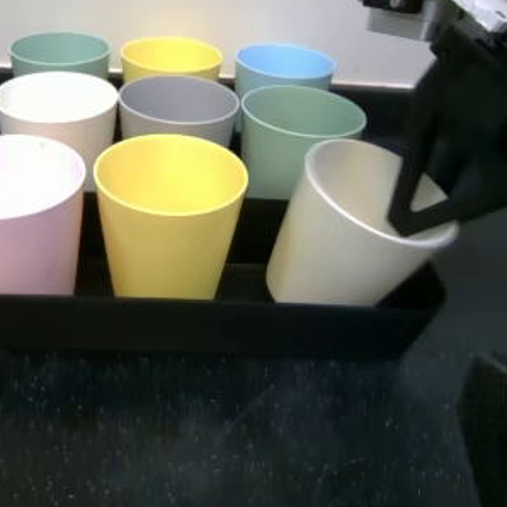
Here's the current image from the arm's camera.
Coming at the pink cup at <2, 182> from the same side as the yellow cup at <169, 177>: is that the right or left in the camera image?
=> right
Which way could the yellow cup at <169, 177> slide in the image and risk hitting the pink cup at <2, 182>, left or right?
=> left
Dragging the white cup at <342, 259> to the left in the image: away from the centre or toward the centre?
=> toward the centre
